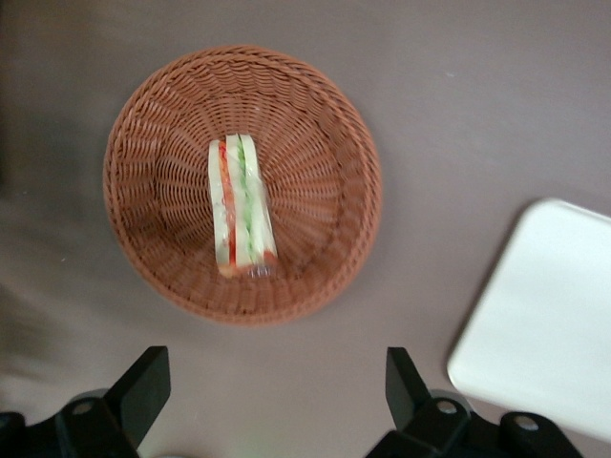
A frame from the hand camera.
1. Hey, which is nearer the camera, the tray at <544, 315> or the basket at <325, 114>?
The basket.
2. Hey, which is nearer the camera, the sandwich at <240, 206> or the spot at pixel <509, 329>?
The sandwich at <240, 206>.
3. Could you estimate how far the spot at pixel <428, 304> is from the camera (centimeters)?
46.1 cm.
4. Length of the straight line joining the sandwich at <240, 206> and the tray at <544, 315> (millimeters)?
391 mm.
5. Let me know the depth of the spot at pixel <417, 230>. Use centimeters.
43.7 cm.
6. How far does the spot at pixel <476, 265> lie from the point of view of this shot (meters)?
0.444 m.
